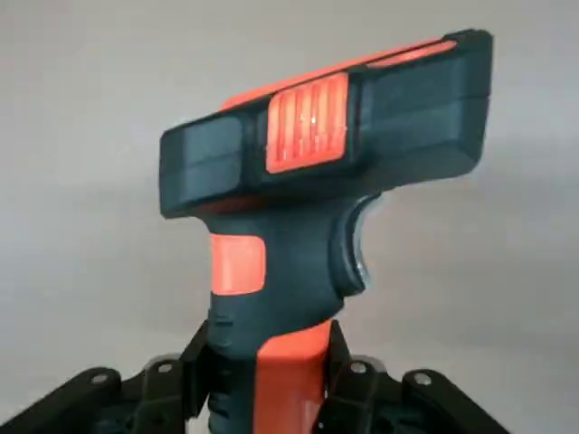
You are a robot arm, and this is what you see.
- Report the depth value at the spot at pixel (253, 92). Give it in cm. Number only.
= 11.6
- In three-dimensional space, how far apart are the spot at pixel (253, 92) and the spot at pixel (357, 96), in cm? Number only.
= 3.6
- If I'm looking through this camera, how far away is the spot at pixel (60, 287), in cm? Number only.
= 41.4
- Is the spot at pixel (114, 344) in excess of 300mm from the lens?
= yes
